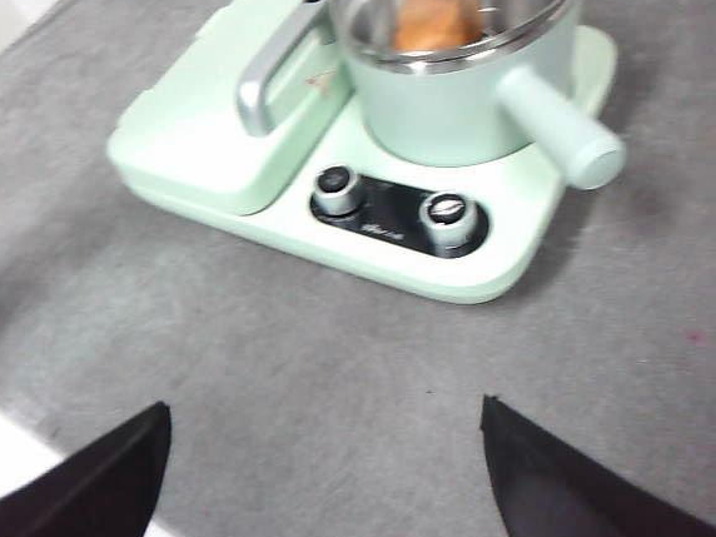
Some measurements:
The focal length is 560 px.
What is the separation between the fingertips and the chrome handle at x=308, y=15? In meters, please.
0.377
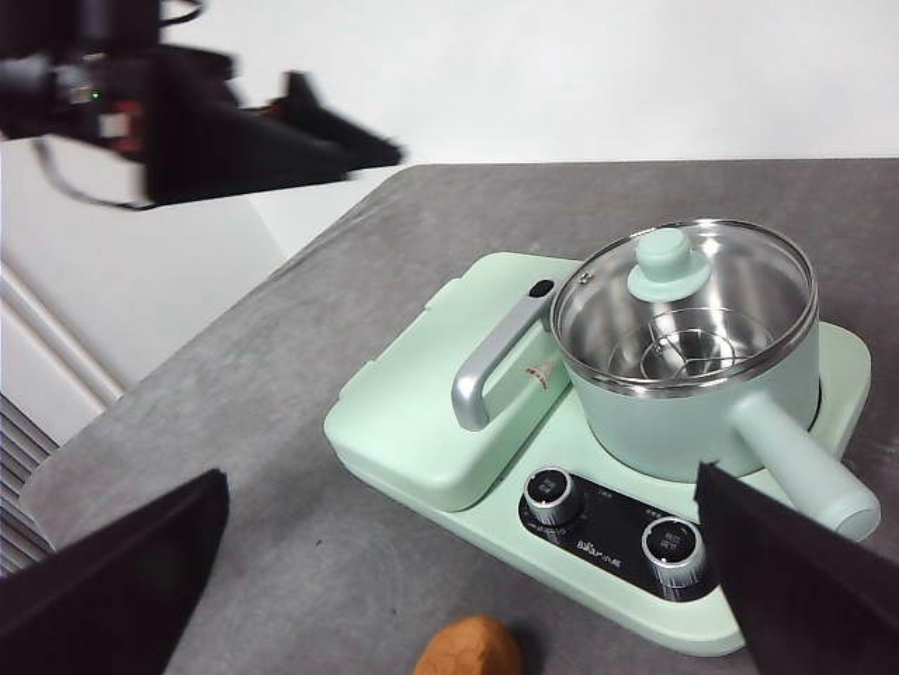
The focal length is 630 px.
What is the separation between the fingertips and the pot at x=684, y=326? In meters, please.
0.299
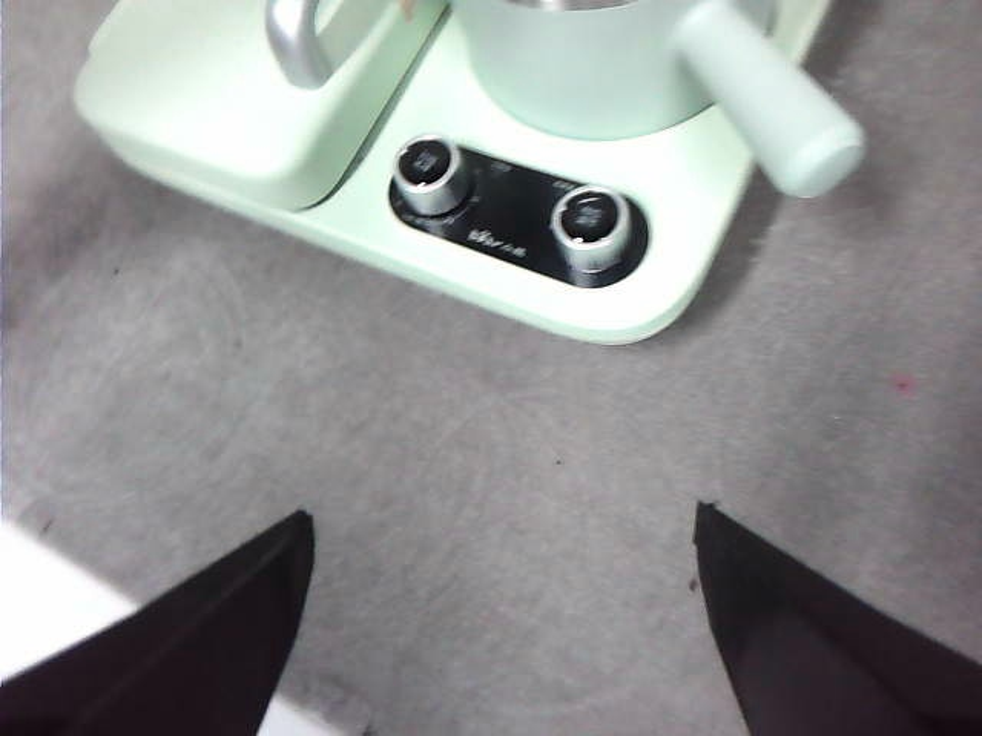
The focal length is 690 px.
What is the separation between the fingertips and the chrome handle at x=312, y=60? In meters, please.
0.281
